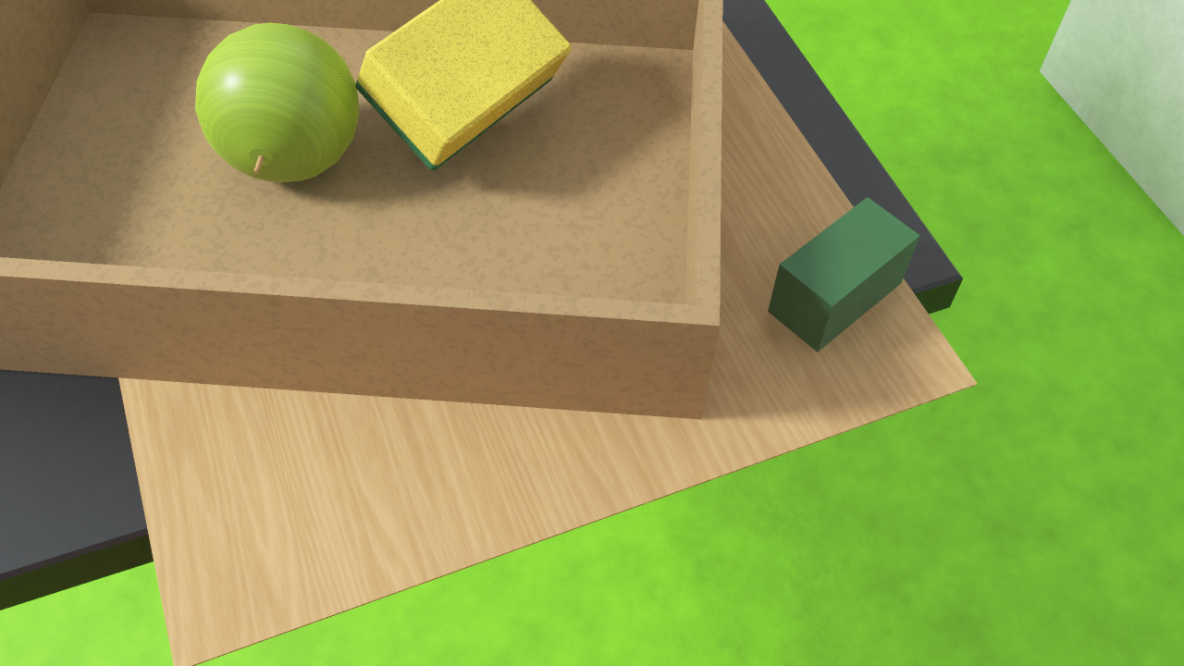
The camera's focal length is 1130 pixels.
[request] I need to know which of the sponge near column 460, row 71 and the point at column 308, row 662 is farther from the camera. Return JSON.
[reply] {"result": "point at column 308, row 662"}
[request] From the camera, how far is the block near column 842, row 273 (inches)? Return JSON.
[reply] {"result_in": 20.7}
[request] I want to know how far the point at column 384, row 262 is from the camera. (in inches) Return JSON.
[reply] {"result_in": 22.4}
